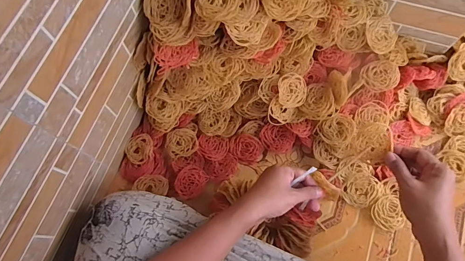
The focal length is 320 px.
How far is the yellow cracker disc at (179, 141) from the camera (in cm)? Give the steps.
Opposite edges: (164, 144), (198, 144)
True span ≈ 6.1 cm
Span in pixels = 198 - 164 = 34 px
Distance from the camera = focal length * true span / span in pixels = 320 * 6.1 / 34 = 57.4 cm
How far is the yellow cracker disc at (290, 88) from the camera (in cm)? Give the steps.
Opposite edges: (292, 72), (292, 108)
True span ≈ 6.1 cm
Span in pixels = 108 - 72 = 36 px
Distance from the camera = focal length * true span / span in pixels = 320 * 6.1 / 36 = 54.2 cm
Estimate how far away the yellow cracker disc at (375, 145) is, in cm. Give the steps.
Opposite edges: (352, 144), (394, 144)
True span ≈ 6.1 cm
Span in pixels = 394 - 352 = 42 px
Distance from the camera = focal length * true span / span in pixels = 320 * 6.1 / 42 = 46.5 cm
